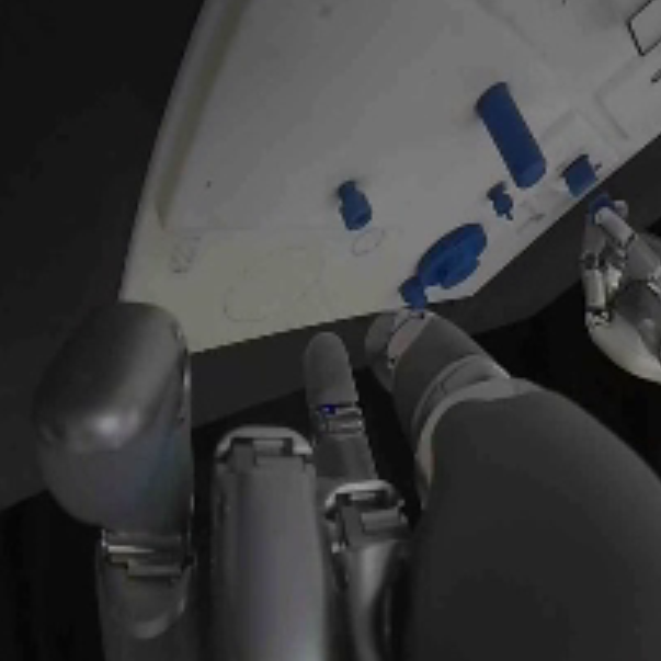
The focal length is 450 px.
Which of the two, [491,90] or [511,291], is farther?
[511,291]

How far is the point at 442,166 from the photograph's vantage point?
0.213 meters

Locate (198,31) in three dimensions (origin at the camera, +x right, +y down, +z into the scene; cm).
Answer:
(-4.2, -7.3, 12.6)

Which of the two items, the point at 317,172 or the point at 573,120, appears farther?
the point at 573,120

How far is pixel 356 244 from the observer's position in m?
0.273

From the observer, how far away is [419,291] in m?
0.356

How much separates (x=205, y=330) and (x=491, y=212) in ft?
0.708

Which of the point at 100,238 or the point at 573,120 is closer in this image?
the point at 100,238

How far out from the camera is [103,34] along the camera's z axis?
0.115m

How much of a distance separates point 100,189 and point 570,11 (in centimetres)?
20.4

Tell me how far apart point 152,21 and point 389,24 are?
71 mm

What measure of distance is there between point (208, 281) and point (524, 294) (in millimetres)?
554

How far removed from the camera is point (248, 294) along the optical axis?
0.256 meters

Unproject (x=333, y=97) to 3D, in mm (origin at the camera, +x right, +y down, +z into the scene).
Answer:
(-1, -64, 149)

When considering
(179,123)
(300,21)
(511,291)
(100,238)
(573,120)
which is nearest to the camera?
(300,21)

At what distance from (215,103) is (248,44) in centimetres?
1.8

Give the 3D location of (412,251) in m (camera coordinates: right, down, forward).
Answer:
(0.058, -0.047, 0.319)

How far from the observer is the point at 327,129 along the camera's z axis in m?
0.160

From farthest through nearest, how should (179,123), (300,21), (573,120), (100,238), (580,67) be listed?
1. (573,120)
2. (580,67)
3. (100,238)
4. (179,123)
5. (300,21)

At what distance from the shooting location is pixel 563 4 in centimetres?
16.4

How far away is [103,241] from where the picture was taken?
0.176m

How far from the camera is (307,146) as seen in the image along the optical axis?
0.532 feet

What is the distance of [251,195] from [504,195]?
19.4cm
